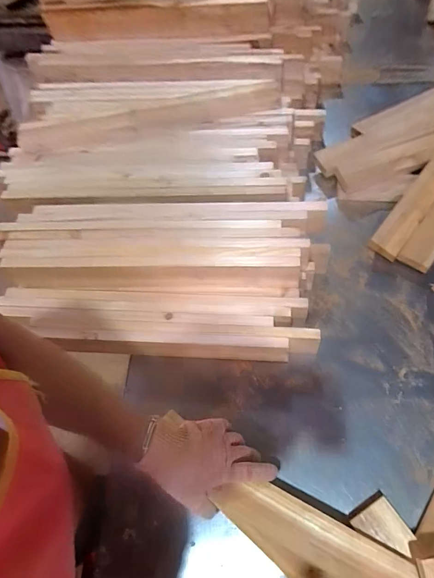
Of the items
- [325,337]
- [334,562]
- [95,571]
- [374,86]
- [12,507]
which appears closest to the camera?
[12,507]

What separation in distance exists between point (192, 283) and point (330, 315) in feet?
0.82

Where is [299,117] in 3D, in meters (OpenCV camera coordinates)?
(0.187, -0.347, 0.850)

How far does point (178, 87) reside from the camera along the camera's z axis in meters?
0.86

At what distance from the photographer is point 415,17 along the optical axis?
114.2 cm

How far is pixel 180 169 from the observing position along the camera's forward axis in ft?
2.35

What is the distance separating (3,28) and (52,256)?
1.18 metres

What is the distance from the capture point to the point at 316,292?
65.7cm

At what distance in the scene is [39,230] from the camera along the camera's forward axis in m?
0.68

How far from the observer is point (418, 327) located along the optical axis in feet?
1.96

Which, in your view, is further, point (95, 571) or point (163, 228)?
point (163, 228)

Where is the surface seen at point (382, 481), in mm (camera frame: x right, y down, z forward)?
(251, 293, 463)

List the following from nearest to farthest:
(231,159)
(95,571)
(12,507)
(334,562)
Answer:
(12,507) < (334,562) < (95,571) < (231,159)

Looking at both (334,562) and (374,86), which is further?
(374,86)

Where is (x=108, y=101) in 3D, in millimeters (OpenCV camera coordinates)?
(-211, -360, 870)

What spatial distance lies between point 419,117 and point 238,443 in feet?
2.68

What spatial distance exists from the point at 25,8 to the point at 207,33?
693 millimetres

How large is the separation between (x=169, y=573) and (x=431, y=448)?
434 millimetres

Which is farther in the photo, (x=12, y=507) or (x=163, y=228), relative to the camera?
(x=163, y=228)

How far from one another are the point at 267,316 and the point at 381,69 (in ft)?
2.60

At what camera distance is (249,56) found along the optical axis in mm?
889

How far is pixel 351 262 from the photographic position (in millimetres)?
694

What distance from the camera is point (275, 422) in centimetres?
54.0
